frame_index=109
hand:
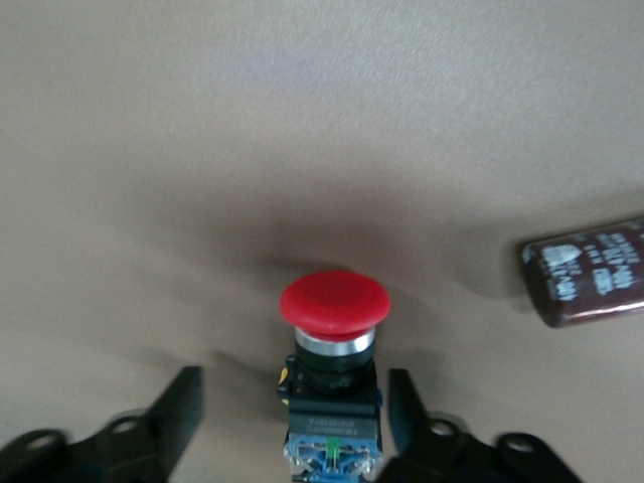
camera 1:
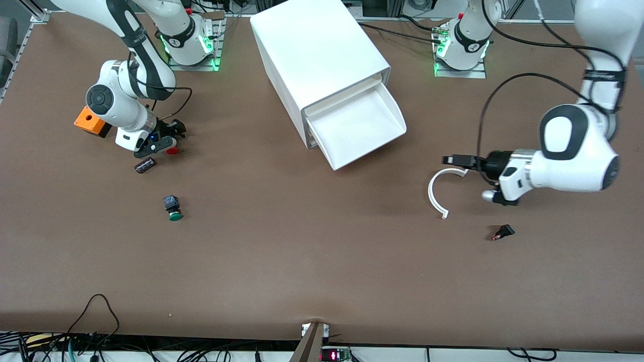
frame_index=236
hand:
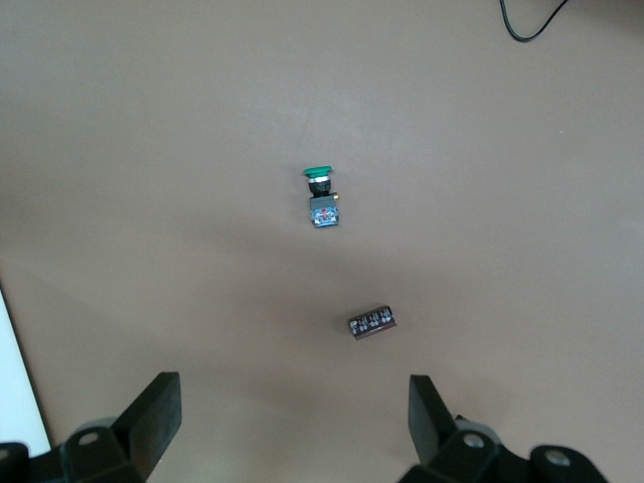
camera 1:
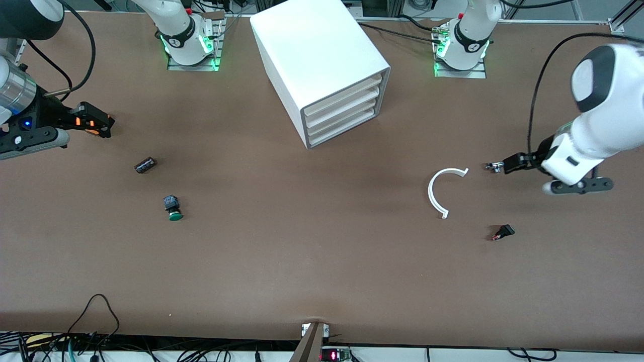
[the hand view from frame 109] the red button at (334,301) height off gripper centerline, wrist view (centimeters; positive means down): -4
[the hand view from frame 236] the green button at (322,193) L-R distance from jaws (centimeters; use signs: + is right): +1
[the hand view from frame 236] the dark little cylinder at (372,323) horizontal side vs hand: right
